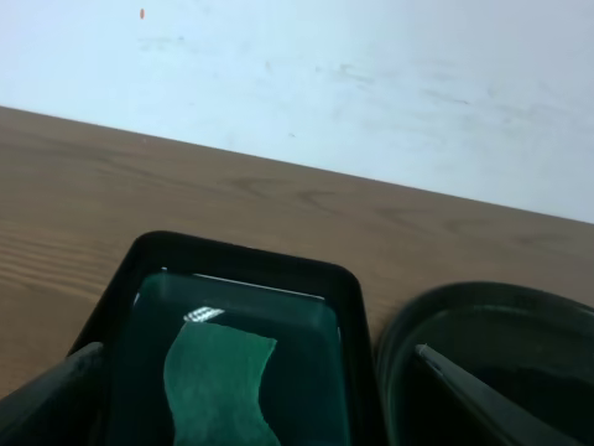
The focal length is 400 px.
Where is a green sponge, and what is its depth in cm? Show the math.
Position in the image: (219, 354)
Endpoints: (165, 384), (259, 384)
Size in the image = 259 − 165 = 94 px
Real size ≈ 5.7 cm
Distance from the camera = focal length × real size ÷ size in the image = 400 × 5.7 ÷ 94 = 24.3 cm
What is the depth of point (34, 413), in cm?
6.5
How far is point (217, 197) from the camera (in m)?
0.49
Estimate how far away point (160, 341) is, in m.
0.29
